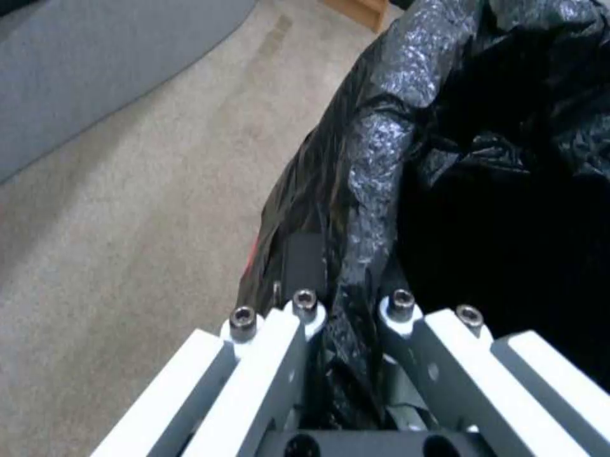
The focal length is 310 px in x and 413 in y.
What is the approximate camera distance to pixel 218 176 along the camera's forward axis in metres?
0.58

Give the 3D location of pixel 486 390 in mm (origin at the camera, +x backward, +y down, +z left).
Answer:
(-63, 25, -37)

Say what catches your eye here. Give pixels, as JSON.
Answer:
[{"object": "trash bin", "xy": [445, 127]}]

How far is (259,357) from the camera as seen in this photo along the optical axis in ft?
0.25

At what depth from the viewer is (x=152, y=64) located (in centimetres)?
60.7

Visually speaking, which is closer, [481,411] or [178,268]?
[481,411]

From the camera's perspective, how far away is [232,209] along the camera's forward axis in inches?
21.87

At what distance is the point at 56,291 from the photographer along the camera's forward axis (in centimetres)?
40.0

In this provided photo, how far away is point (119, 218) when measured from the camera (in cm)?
47.9

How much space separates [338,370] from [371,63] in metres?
0.09

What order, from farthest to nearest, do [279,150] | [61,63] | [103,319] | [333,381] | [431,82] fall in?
[279,150], [61,63], [103,319], [431,82], [333,381]

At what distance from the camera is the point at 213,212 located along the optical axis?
0.54 meters

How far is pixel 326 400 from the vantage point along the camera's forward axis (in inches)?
3.58

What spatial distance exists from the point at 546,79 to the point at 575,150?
0.04 m

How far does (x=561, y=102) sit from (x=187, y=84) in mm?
685

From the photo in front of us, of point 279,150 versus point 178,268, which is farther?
point 279,150

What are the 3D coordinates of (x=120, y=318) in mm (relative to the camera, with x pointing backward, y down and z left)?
(-408, 91, 244)

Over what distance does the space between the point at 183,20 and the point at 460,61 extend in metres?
0.66
